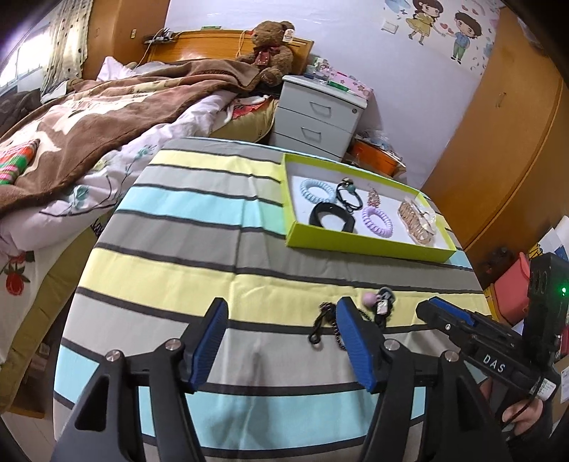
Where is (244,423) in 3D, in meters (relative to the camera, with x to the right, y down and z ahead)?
(-0.025, 0.123, 0.112)

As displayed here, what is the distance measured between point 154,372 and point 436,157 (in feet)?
5.407

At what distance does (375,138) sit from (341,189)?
1096 millimetres

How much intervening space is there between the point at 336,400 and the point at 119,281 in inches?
8.08

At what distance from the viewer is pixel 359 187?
13.47 inches

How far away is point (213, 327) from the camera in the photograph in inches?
3.60

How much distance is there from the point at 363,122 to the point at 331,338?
1.409 meters

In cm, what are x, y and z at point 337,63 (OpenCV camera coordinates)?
(34.6, -112.2, 96.9)

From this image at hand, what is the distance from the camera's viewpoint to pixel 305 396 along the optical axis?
0.135 metres

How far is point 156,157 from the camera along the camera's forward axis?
0.909ft

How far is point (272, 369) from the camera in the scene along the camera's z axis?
0.143m

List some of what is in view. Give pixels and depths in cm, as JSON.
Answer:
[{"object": "striped cloth", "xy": [178, 220], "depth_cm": 21.0}]

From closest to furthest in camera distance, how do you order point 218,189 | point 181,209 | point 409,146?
point 181,209 < point 218,189 < point 409,146

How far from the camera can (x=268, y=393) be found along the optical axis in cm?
13.1

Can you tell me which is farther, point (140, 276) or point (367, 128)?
point (367, 128)

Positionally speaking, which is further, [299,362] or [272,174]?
[272,174]

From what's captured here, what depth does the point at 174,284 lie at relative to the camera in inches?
6.56

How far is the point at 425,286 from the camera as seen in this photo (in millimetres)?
240
